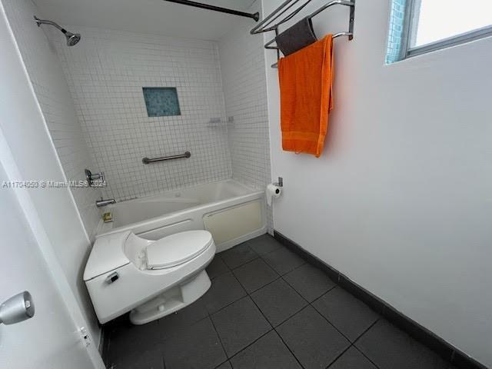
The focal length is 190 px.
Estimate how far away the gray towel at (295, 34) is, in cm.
113.3
